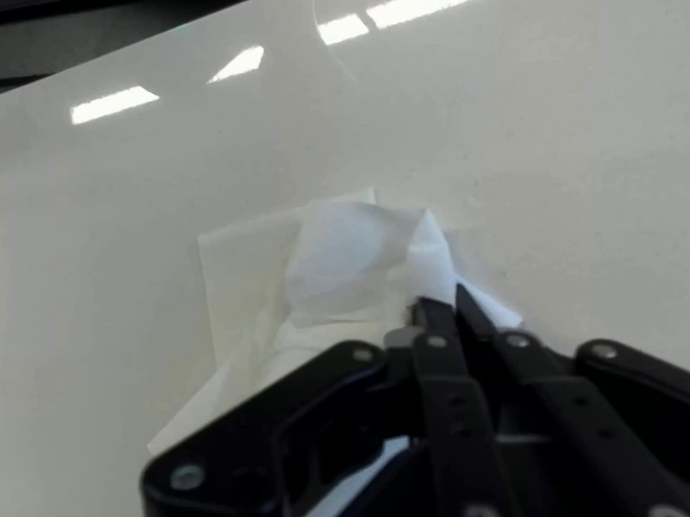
camera distance: the off-white counter at pixel (602, 180) less than the white napkins at pixel (336, 266)? (yes/no) yes
How much distance separates the camera from the surface at (66, 440)? 25.6cm
Tell me if the surface at (175, 115) is beyond 47cm from the camera. (yes/no) no
how far away is the surface at (211, 300) from the camera in this shot 21.9cm
